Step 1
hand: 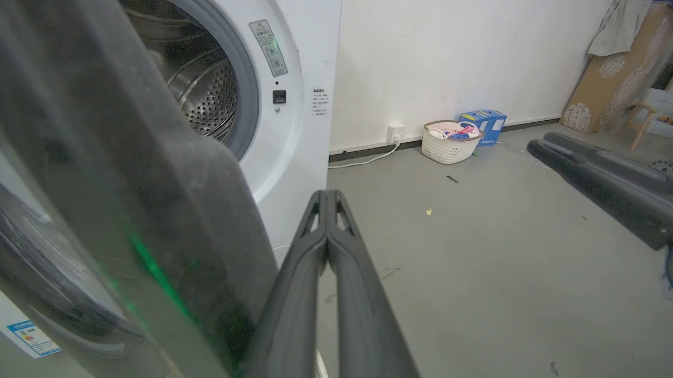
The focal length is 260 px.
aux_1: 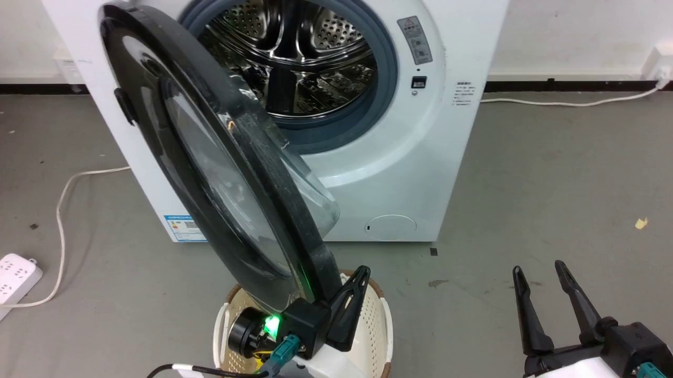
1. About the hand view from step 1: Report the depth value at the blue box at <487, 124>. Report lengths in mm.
1440
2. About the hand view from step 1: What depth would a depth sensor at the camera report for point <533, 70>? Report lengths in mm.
1500
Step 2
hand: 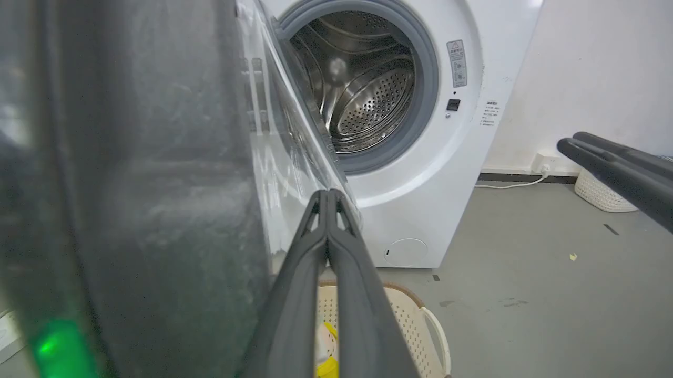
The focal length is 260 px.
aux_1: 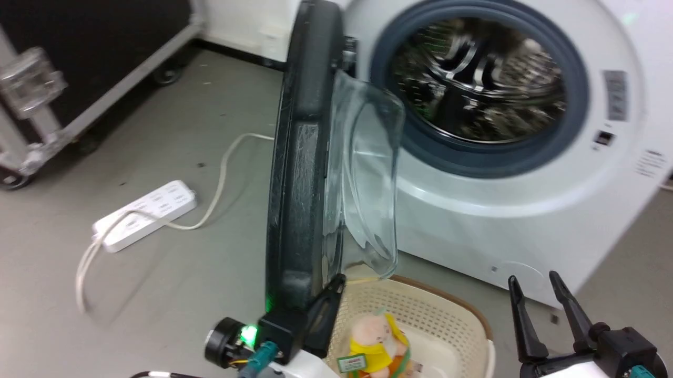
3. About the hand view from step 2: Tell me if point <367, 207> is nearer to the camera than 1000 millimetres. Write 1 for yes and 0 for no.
1
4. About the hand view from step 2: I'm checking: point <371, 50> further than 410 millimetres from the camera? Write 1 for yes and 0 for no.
1
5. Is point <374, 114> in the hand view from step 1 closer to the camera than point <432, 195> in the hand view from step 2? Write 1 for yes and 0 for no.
0
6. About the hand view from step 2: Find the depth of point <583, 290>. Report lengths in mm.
706
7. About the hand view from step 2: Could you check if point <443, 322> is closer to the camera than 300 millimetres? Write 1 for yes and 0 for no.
0
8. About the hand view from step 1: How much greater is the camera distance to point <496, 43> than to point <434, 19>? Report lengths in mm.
207
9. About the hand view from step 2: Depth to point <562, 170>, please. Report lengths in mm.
1173
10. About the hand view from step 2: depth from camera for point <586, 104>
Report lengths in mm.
1008
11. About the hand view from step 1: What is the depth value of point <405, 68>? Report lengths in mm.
1147
